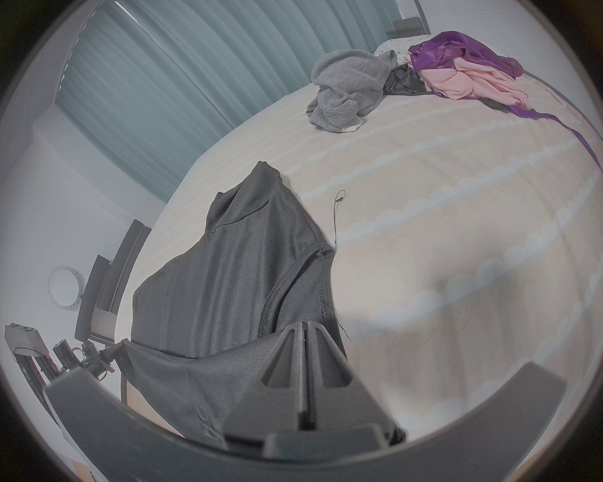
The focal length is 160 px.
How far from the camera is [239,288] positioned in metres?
0.172

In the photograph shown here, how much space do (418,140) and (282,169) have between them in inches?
8.26

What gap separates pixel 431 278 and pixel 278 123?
573 mm

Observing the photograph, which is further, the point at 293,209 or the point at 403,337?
the point at 293,209

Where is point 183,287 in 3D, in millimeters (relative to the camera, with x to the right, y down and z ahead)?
(-202, 80, 236)

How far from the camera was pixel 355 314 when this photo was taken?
0.111 metres

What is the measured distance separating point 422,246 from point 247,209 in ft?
0.721

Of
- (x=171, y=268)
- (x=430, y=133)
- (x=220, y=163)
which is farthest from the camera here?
(x=220, y=163)

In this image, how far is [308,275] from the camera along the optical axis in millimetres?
143

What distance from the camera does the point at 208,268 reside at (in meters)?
0.213

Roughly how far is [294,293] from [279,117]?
0.614 metres

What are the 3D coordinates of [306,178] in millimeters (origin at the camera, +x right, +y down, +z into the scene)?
(7, -89, 220)

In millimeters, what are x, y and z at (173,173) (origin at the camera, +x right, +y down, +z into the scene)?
(-1548, -830, 1568)

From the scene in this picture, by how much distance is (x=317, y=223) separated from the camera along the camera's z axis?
0.171 metres

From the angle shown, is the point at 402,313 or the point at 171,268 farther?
the point at 171,268

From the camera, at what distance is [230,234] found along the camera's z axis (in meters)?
0.231

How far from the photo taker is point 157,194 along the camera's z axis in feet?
5.981

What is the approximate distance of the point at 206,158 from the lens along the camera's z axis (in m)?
0.834

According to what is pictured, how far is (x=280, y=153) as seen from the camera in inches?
11.97

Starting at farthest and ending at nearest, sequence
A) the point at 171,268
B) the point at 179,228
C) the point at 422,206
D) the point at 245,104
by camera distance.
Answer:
the point at 245,104 > the point at 179,228 > the point at 171,268 > the point at 422,206

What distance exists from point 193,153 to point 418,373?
206.1 centimetres

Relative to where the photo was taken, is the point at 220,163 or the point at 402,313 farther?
the point at 220,163

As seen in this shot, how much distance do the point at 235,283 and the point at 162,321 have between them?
217 millimetres
